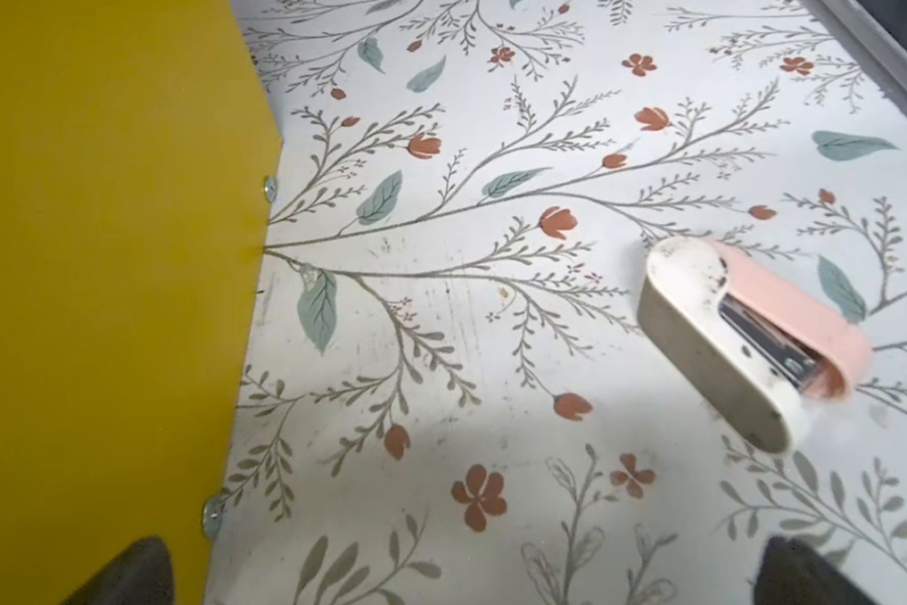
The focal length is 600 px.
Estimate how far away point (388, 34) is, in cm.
34.3
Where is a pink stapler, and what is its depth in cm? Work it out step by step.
Location: (763, 349)
Opposite edges: (690, 380), (788, 282)
Apparent span = sqrt((788 - 690)^2 + (380 - 282)^2) = 139 px
Physical span: about 4.2 cm
Distance = focal length * physical span / apparent span = 600 * 4.2 / 139 = 18.1 cm
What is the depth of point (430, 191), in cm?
26.2
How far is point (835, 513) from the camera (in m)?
0.17
